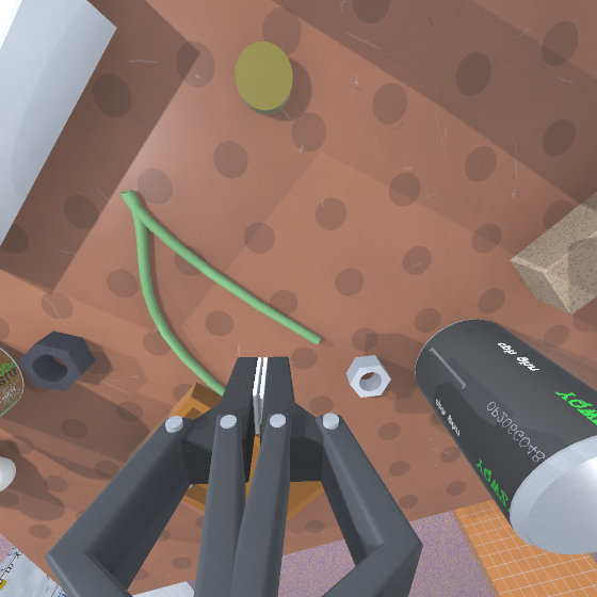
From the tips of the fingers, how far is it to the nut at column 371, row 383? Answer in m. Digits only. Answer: 0.128
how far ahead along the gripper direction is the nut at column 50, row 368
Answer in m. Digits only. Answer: 0.073
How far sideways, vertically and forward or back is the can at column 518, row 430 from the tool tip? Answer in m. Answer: right 0.113 / down 0.032 / back 0.002
